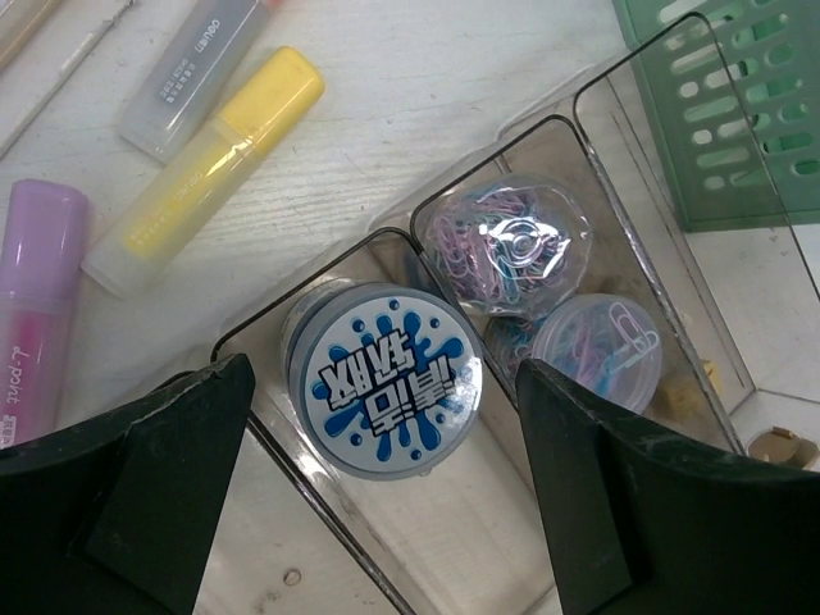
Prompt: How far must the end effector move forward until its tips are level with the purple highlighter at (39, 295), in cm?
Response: Around 4 cm

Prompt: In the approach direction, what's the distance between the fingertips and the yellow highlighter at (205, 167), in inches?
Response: Around 3 in

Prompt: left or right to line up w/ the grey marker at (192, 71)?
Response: Left

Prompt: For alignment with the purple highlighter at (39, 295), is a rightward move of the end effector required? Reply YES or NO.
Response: NO

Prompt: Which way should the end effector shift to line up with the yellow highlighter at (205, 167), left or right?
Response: Left

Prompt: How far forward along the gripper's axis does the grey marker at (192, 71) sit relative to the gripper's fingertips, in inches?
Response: Around 4 in

